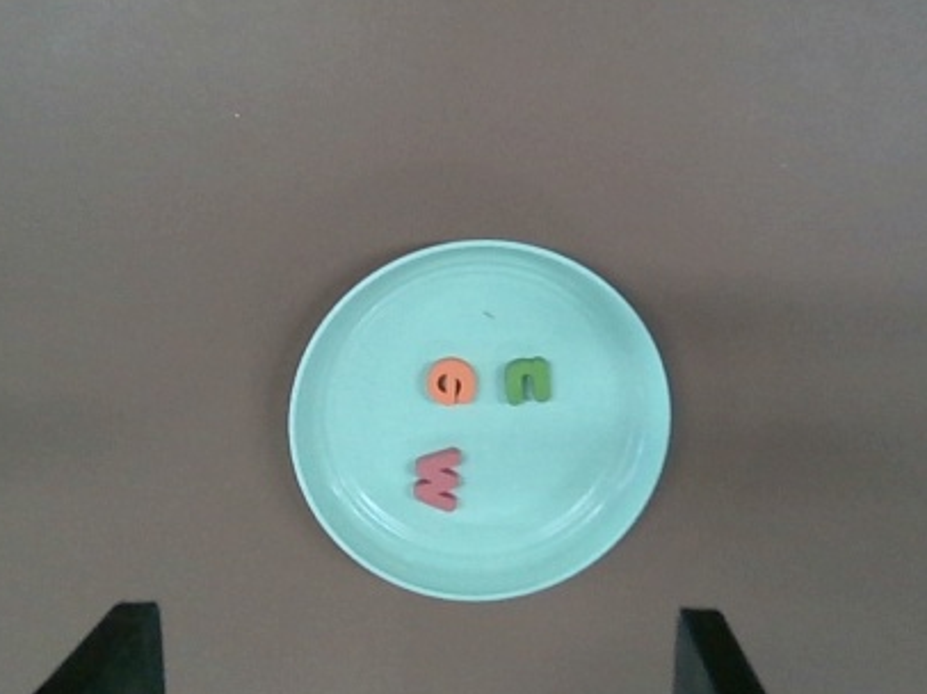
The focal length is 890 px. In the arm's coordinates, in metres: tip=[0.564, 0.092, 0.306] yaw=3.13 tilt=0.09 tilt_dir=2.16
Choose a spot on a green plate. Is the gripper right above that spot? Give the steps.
Green plate: pixel (526, 521)
Going straight down, the gripper lands at: (427, 310)
Offset right in the image ≈ 0.052 m
Offset up in the image ≈ -0.122 m
Image right, in the arm's axes = (cos(yaw), sin(yaw)) = (cos(3.13), sin(3.13)) = (-1.000, 0.012)
Image up, in the arm's axes = (-sin(yaw), cos(yaw)) = (-0.012, -1.000)
Move = offset right * image right + offset up * image up = 0.052 * (-1.000, 0.012) + (-0.122) * (-0.012, -1.000) = (-0.051, 0.123) m
New position = tip + move = (0.564, 0.092) + (-0.051, 0.123) = (0.513, 0.215) m
Distance to move = sqrt((-0.051)^2 + 0.123^2) = 0.133 m
Lined up (within 0.02 m)? 0.133 >= 0.02, so no
